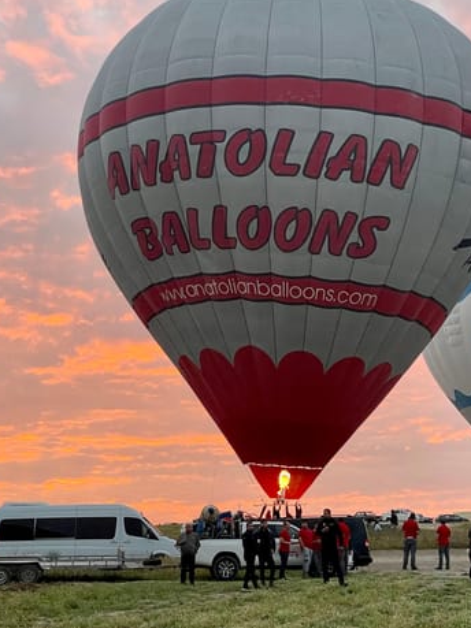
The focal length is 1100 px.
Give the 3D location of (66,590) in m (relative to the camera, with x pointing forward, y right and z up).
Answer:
(24.60, -3.75, -6.14)

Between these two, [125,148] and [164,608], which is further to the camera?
[125,148]

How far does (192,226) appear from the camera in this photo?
32175mm

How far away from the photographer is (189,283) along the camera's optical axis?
32.8 metres

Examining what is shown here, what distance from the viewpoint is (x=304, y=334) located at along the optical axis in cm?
3222

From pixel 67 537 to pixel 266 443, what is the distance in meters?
6.54

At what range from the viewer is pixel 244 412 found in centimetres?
3330

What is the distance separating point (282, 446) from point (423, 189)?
893cm

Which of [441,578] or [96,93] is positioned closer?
[441,578]

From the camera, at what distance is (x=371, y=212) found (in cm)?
3161

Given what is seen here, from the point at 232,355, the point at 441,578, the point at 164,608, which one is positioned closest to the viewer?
the point at 164,608

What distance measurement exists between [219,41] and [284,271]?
7.19 meters

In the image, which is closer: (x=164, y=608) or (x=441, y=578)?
(x=164, y=608)

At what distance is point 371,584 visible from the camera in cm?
2457

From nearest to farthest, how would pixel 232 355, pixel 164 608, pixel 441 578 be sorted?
pixel 164 608 → pixel 441 578 → pixel 232 355

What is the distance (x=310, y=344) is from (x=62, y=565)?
31.2 feet

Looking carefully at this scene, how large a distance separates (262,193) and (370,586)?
12.1 metres

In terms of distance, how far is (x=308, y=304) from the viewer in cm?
3186

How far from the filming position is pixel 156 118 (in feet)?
107

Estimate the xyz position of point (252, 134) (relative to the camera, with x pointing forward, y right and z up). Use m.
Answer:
(31.35, 0.49, 5.13)

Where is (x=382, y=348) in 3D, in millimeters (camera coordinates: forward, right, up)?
(33617, 4519, -1050)

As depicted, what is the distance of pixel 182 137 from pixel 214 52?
277cm

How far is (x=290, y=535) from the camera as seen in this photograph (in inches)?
1215
